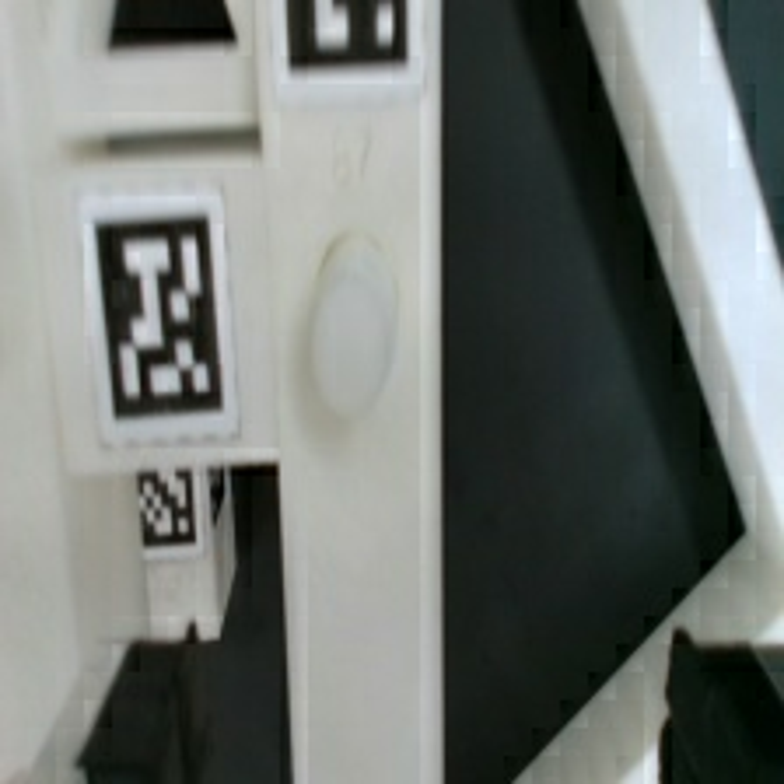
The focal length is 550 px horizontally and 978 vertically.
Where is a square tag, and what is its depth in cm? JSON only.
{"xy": [155, 309], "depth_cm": 9.8}
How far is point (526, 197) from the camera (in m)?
0.195
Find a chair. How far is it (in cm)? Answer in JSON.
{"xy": [334, 561], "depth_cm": 10.7}
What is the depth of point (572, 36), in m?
0.187
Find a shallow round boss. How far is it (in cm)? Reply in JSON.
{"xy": [351, 323], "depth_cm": 8.3}
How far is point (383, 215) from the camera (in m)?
0.095
